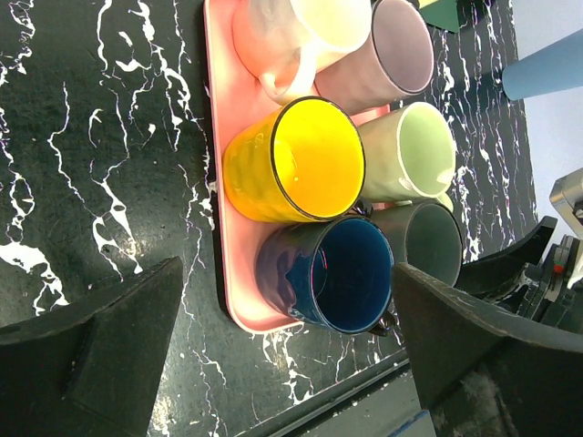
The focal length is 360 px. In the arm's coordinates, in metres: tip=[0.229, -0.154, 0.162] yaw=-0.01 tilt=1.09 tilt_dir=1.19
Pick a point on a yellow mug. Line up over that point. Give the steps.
Yellow mug: pixel (294, 166)
Spot straight below the gripper: (174, 262)
Offset right in the picture ≈ 0.101 m
Offset up in the picture ≈ 0.090 m
Picture right, in the arm's axes = (cos(yaw), sin(yaw)) = (cos(-0.01), sin(-0.01)) = (1.000, -0.010)
Picture up, in the arm's axes = (-sin(yaw), cos(yaw)) = (0.010, 1.000)
Move = offset right × picture right + offset up × picture up = 0.101 × (1.000, -0.010) + 0.090 × (0.010, 1.000) = (0.102, 0.089) m
Goal = tip + move = (0.229, -0.154) + (0.102, 0.089) = (0.331, -0.065) m
Length of the move = √(0.102² + 0.089²) = 0.135 m
Lined up already (within 0.02 m)? 0.135 ≥ 0.02, so no
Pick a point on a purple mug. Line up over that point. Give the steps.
Purple mug: pixel (389, 70)
Spot straight below the gripper: (174, 262)
Offset right in the picture ≈ 0.146 m
Offset up in the picture ≈ 0.166 m
Picture right, in the arm's axes = (cos(yaw), sin(yaw)) = (cos(-0.01), sin(-0.01)) = (1.000, -0.010)
Picture up, in the arm's axes = (-sin(yaw), cos(yaw)) = (0.010, 1.000)
Move = offset right × picture right + offset up × picture up = 0.146 × (1.000, -0.010) + 0.166 × (0.010, 1.000) = (0.148, 0.165) m
Goal = tip + move = (0.229, -0.154) + (0.148, 0.165) = (0.377, 0.011) m
Length of the move = √(0.148² + 0.165²) = 0.222 m
Lined up already (within 0.02 m)? 0.222 ≥ 0.02, so no
